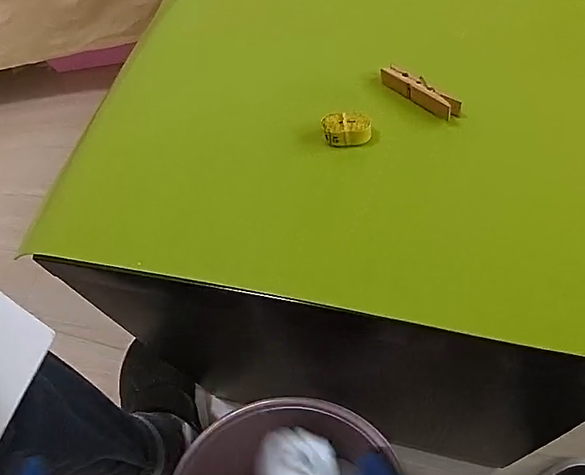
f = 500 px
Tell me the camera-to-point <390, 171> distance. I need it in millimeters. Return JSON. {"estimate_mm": 290}
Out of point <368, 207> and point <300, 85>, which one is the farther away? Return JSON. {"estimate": "point <300, 85>"}
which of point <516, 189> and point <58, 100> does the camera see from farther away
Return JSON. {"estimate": "point <58, 100>"}
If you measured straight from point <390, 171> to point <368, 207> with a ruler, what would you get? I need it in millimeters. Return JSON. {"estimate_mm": 29}
